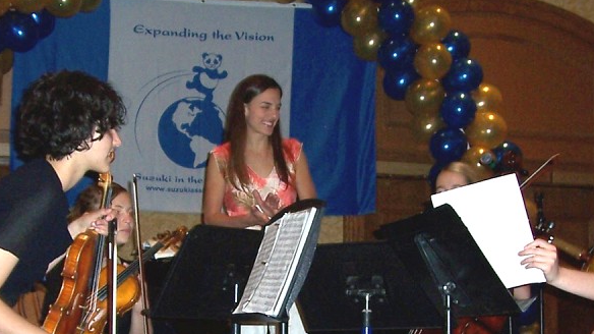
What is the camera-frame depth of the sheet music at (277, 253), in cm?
249.6
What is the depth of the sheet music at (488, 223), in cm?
237.5
